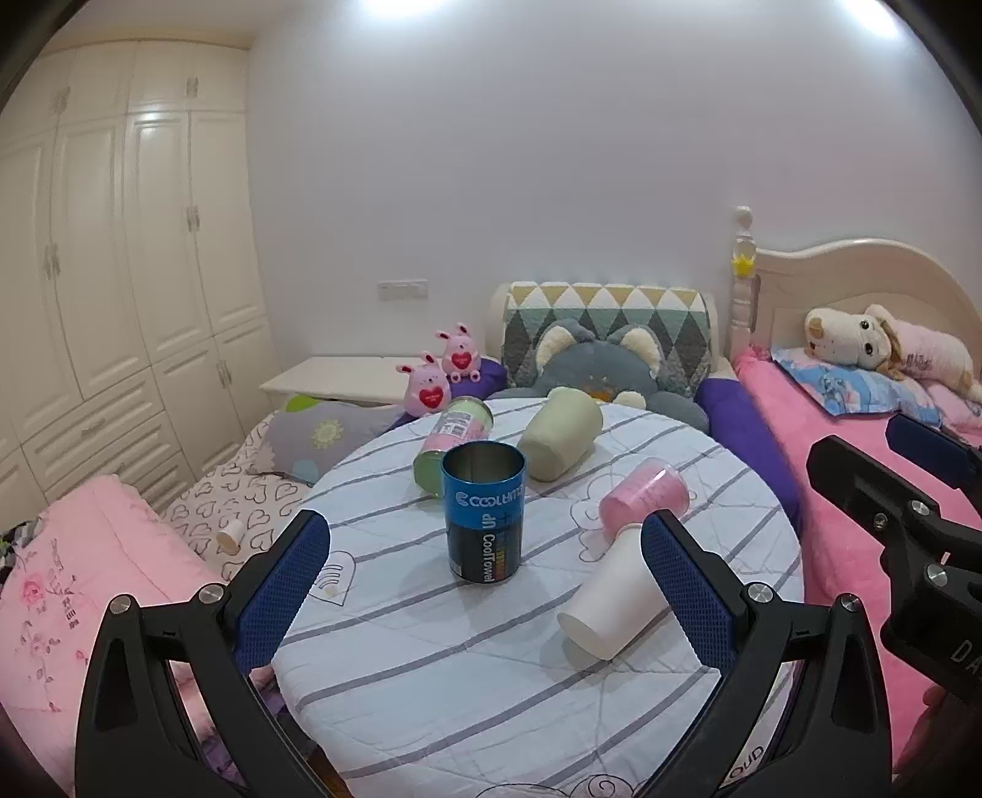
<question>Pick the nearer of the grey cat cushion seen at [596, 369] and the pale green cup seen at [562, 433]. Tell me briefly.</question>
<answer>The pale green cup is closer to the camera.</answer>
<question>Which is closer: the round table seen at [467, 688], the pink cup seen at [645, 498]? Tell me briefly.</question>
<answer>Looks like the round table.</answer>
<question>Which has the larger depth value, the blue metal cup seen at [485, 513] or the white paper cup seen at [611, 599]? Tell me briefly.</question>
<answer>The blue metal cup, by depth.</answer>
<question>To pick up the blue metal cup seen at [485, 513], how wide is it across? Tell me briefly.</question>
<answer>Looks like 58 millimetres.</answer>
